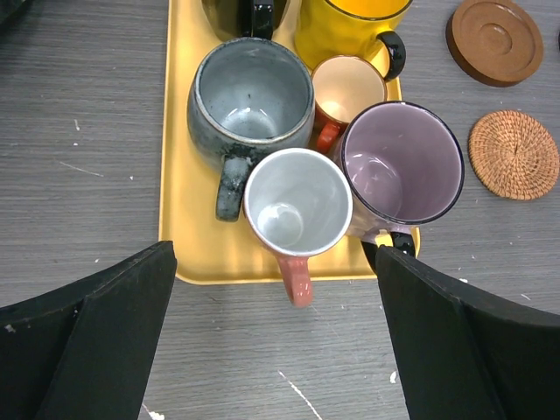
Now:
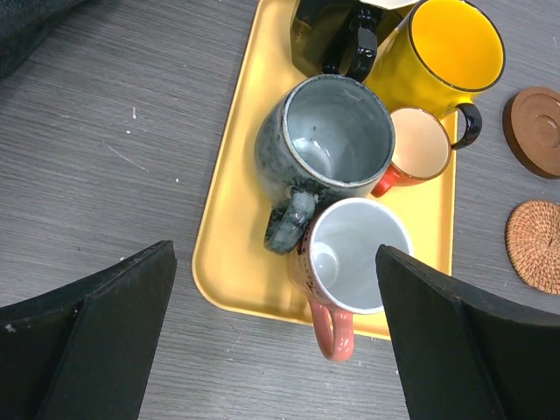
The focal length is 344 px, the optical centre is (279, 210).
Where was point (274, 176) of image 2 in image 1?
[207, 150]
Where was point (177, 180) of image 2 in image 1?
[131, 178]
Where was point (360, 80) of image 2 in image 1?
[268, 37]
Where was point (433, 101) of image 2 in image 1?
[354, 39]
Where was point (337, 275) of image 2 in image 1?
[302, 229]
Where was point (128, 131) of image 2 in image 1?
[75, 143]
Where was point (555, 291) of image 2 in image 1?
[528, 197]
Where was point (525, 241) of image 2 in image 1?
[489, 154]
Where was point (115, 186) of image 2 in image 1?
[75, 197]
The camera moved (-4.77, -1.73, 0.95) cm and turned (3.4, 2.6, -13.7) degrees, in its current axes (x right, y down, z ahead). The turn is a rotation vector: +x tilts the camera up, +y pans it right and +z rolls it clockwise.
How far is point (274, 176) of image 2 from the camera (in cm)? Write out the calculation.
In image 1: (207, 150)
Lens distortion: small
With the camera's turn undone = (207, 150) rotated by (-3.4, -2.6, 13.7) degrees = (205, 153)
Parallax in x = 205 - 274 = -69 px
Pixels from centre = 205 - 279 = -74 px
Depth = (focal length · move right - pixels from centre · move ahead) / parallax = (344 · (-4.77) - (-74) · 0.95) / (-69) = (-1640.88 - (-70.3)) / (-69) = -1570.58 / (-69) = 22.8 cm
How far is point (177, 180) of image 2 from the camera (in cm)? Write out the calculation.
In image 1: (131, 178)
Lens distortion: small
With the camera's turn undone = (131, 178) rotated by (-3.4, -2.6, 13.7) degrees = (123, 161)
Parallax in x = 123 - 177 = -54 px
Pixels from centre = 123 - 279 = -156 px
Depth = (focal length · move right - pixels from centre · move ahead) / parallax = (344 · (-4.77) - (-156) · 0.95) / (-54) = (-1640.88 - (-148.2)) / (-54) = -1492.68 / (-54) = 27.6 cm
